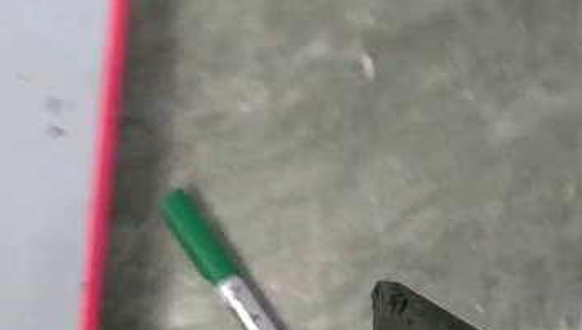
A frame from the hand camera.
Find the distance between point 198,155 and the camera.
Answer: 28.9 centimeters
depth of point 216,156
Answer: 28.6 centimeters
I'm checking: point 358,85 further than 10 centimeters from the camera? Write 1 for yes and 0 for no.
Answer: 1
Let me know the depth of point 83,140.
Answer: 26.8 centimeters
